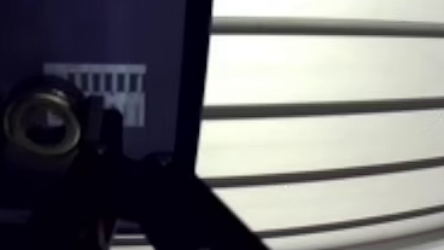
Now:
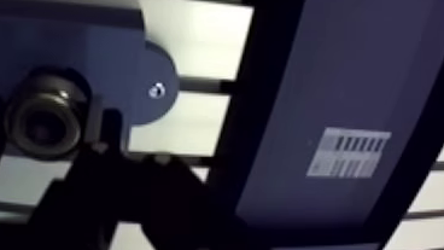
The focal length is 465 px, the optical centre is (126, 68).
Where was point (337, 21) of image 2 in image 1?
out of view
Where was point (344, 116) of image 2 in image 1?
[62, 49]
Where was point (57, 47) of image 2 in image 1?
out of view
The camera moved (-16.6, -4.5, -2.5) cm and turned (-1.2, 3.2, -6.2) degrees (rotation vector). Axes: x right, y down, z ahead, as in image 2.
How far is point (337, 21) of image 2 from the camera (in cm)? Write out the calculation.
In image 1: out of view, so can't triangulate
Depth ≈ 21.7 cm
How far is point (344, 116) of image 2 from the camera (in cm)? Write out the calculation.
In image 1: (62, 49)
Lens distortion: too large to triangulate
Depth ≈ 24.2 cm
